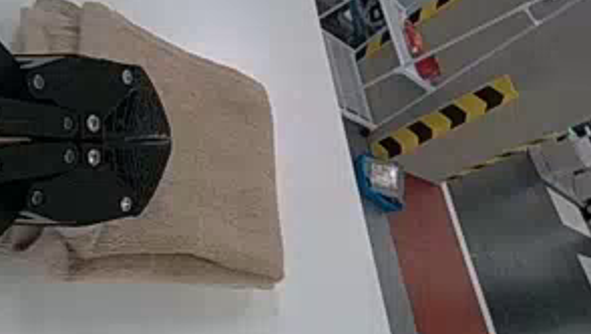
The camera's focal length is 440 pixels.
Does the camera see the point at column 439, row 188 from a shorter distance than the towel near column 220, row 170?
no
Does the point at column 413, row 310 fall at a range of less than 100 cm from the camera?
no
How big is the depth gap between the point at column 537, row 274 and the point at column 437, row 153 (centimeters)? No need to be exact.
136
